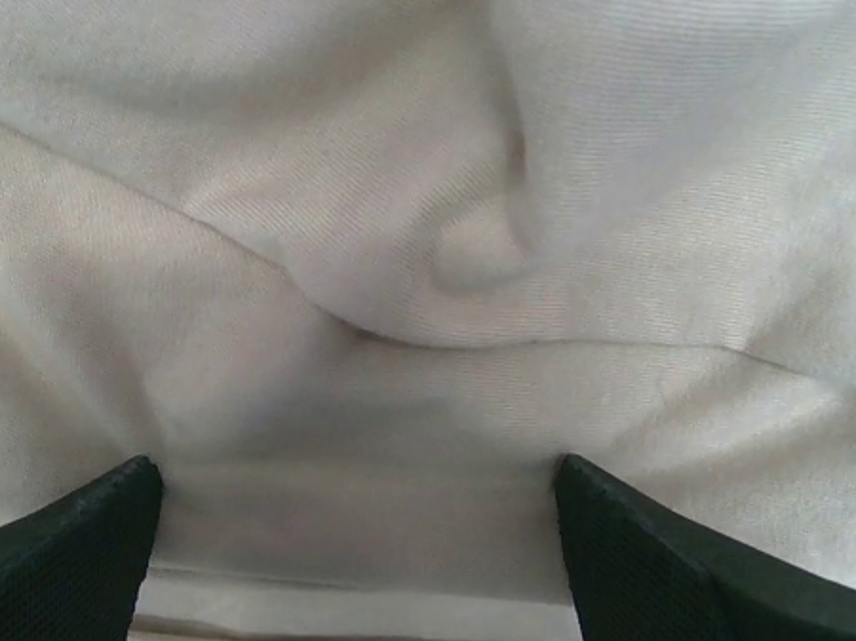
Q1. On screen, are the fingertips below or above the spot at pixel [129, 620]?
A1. The fingertips appear above the spot at pixel [129, 620] in the picture.

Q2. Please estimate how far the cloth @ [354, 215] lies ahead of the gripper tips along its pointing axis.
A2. Only counting the approach direction, the cloth @ [354, 215] is forward of the fingertip plane by 23 millimetres.

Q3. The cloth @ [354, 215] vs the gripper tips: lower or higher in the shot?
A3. The cloth @ [354, 215] is higher in the shot.

